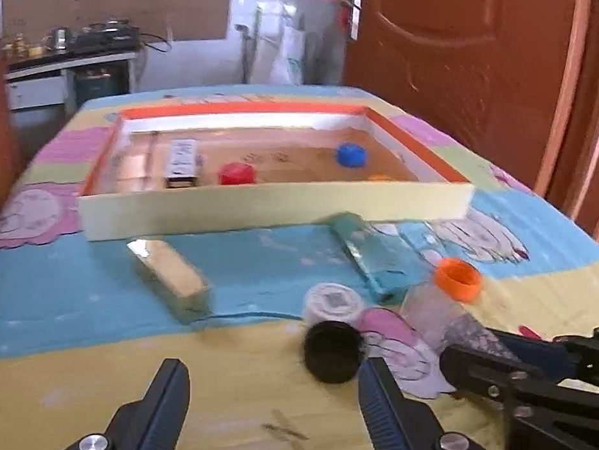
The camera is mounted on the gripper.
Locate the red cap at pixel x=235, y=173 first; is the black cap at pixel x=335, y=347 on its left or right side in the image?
right
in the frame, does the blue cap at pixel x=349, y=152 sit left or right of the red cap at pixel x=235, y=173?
right
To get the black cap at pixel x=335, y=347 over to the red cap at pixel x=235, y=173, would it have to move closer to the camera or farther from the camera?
farther
